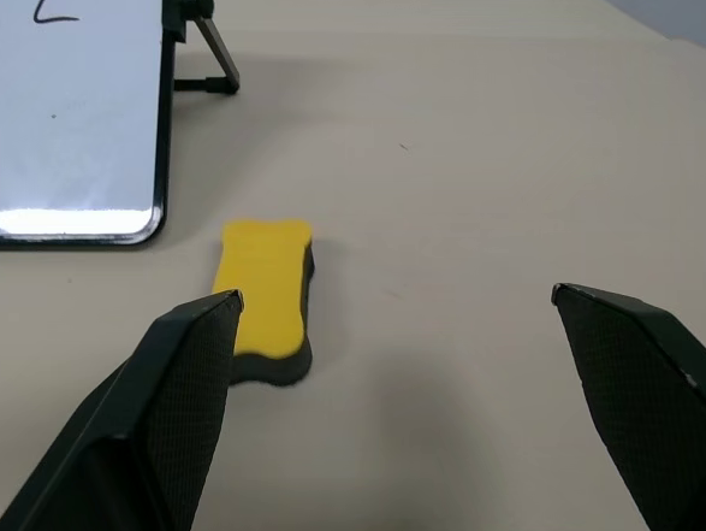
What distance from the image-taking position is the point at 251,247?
19.2 cm

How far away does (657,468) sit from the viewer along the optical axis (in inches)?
2.79

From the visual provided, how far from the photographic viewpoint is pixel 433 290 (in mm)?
203

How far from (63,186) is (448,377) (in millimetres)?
190

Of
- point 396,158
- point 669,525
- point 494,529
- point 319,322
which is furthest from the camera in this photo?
point 396,158

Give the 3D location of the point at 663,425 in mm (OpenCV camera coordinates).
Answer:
(45, 23, 69)

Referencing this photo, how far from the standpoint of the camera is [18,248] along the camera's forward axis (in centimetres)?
20.9

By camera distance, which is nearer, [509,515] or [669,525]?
[669,525]

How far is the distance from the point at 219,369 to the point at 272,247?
10.8 cm

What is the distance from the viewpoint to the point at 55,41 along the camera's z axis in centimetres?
23.0

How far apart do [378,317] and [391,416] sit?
44 mm

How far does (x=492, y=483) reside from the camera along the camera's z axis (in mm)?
139

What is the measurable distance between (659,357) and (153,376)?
72 millimetres

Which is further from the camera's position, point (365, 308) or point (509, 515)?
point (365, 308)

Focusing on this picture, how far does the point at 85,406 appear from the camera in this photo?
0.207 ft

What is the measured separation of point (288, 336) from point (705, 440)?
0.12 meters

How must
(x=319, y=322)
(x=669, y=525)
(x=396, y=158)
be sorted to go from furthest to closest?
(x=396, y=158)
(x=319, y=322)
(x=669, y=525)

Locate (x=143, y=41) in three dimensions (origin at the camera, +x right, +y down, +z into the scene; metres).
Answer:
(-0.104, -0.111, 0.232)

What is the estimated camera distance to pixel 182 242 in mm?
222

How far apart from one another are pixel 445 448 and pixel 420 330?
1.94 inches

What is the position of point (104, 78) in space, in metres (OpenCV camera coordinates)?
(-0.122, -0.091, 0.228)

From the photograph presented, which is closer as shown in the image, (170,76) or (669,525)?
(669,525)

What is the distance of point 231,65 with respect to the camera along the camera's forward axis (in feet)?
0.94
